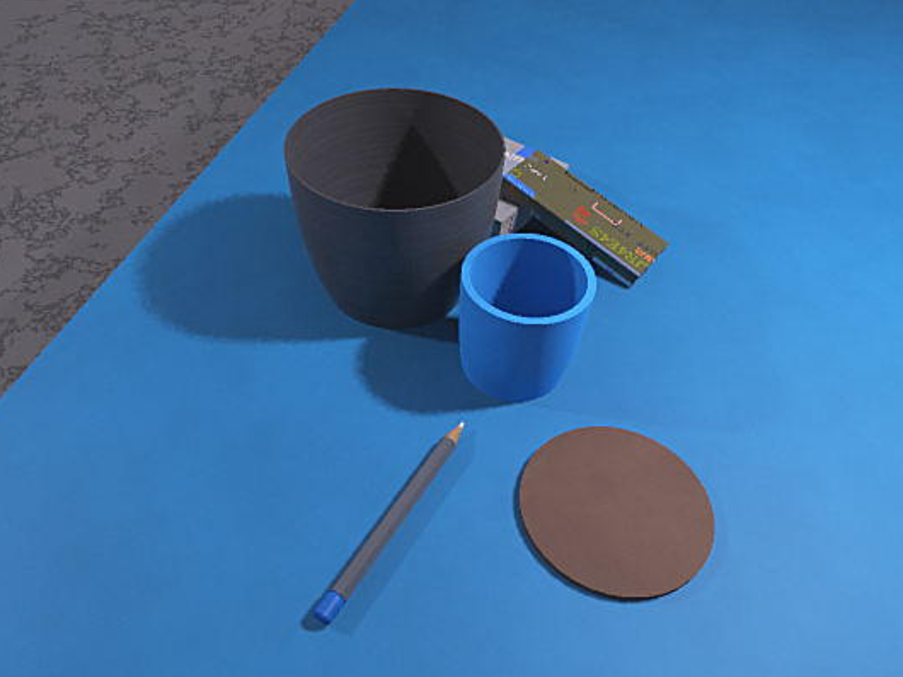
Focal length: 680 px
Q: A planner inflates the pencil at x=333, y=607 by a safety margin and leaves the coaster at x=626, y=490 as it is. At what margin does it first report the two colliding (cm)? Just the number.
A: 3.5
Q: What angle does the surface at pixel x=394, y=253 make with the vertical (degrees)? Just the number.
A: 3
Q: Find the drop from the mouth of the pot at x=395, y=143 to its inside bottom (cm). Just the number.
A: 8.4
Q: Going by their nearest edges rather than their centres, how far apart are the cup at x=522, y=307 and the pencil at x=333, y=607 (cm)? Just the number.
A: 2.5
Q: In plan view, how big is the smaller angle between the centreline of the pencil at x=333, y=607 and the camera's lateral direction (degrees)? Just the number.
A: 60
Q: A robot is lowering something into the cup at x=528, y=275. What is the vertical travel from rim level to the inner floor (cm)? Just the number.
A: 6.1
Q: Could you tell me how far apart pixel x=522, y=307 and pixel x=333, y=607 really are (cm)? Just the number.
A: 19.4
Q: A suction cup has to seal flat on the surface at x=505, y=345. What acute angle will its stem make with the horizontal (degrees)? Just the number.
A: 2
